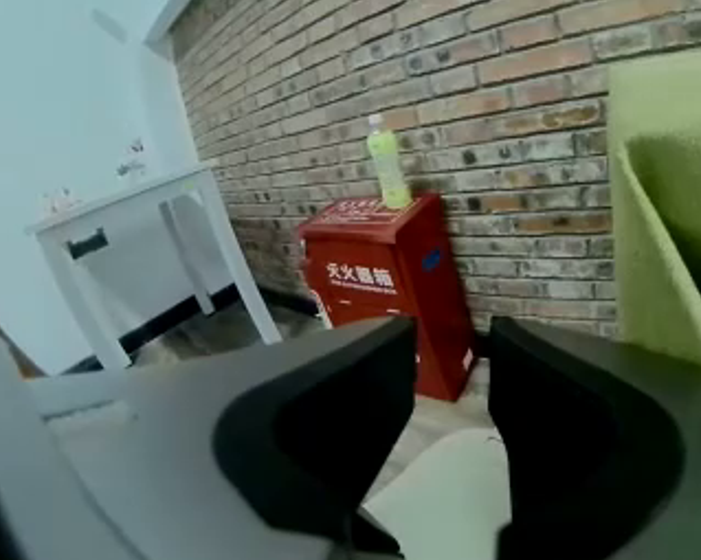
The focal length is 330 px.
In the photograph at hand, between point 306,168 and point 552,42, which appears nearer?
point 552,42

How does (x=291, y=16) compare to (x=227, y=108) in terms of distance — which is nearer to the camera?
(x=291, y=16)

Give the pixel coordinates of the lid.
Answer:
(436, 488)

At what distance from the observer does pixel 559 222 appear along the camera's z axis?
1.975ft

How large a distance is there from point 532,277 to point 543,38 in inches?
21.46

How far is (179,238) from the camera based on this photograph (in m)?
1.76

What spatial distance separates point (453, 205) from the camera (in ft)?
2.49

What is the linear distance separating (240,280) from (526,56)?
112.2 cm

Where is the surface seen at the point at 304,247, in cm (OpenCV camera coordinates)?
(-12.3, -8.4, 92.1)

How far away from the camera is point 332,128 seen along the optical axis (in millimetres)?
899

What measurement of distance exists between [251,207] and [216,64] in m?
0.61

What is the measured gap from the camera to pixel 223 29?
105.5 cm

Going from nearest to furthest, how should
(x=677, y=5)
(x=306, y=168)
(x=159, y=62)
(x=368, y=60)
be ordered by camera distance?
1. (x=677, y=5)
2. (x=368, y=60)
3. (x=306, y=168)
4. (x=159, y=62)

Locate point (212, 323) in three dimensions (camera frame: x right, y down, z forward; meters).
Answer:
(-0.720, 0.247, 1.854)

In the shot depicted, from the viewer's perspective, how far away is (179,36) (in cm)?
133.0

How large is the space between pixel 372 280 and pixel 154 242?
1.44m

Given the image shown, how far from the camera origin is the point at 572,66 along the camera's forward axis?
0.41 metres

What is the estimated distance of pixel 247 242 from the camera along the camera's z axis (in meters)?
1.69
